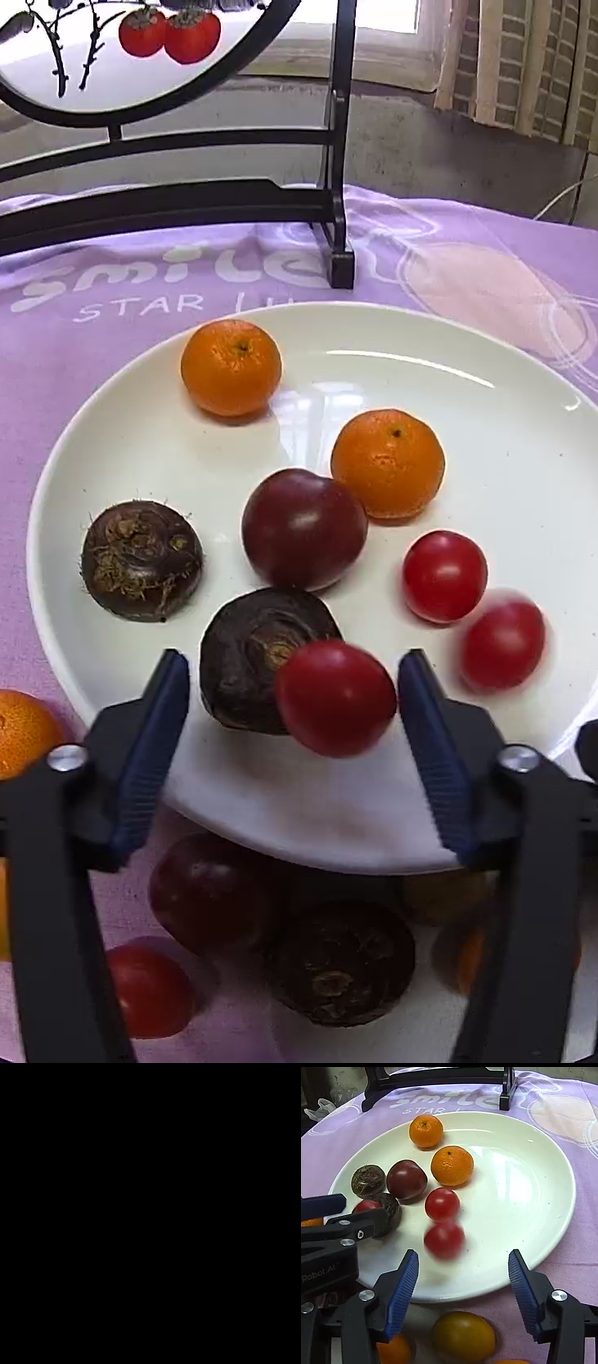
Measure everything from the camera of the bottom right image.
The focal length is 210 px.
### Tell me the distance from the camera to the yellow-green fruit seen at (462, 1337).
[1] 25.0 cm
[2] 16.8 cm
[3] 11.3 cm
3

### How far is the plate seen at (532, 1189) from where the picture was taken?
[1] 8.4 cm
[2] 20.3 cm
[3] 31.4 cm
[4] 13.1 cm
2

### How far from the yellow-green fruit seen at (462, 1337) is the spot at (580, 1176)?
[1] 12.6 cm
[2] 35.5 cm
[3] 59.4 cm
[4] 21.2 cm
4

